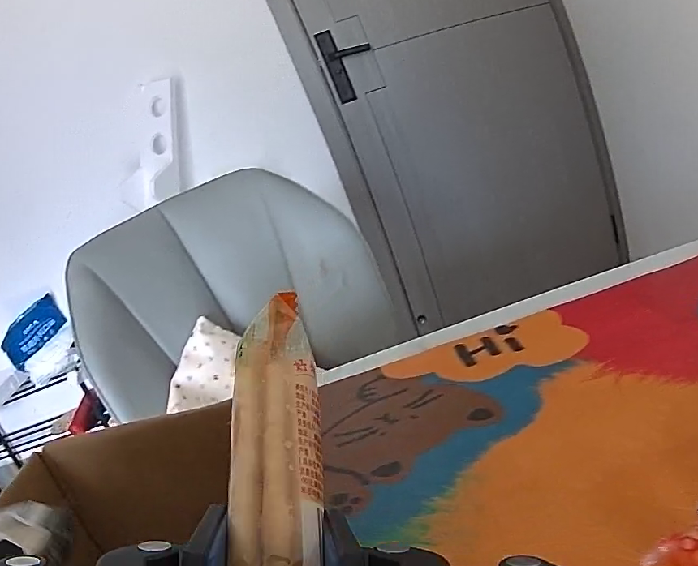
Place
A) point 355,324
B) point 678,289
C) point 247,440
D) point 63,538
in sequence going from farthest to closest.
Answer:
1. point 355,324
2. point 678,289
3. point 63,538
4. point 247,440

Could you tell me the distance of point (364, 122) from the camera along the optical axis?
1.805 metres

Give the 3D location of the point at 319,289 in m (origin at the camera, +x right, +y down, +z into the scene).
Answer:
(-0.045, 0.009, 0.937)

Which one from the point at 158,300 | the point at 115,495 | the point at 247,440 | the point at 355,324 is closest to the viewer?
the point at 247,440

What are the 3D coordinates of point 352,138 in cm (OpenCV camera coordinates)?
(1.7, -44.2, 181.9)

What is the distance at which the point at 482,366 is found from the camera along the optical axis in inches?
17.44

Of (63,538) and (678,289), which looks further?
(678,289)

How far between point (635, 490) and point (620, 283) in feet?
0.833

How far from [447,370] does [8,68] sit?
1.864 meters

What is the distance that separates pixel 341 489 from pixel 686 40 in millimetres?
1302

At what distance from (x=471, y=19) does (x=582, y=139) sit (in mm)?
514

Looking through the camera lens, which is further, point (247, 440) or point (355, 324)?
point (355, 324)

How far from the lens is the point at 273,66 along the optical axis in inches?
68.56

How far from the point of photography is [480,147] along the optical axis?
6.052 feet

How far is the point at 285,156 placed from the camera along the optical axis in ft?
5.994

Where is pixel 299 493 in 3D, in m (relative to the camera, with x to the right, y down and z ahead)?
(-0.010, 0.045, 0.124)

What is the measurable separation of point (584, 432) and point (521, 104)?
5.468ft

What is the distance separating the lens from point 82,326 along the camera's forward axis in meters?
0.765

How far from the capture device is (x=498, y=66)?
1.770 m

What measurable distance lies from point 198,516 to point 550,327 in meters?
0.302

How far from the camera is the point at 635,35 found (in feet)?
4.466

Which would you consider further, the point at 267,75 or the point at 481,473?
the point at 267,75

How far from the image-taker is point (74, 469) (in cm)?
31.0
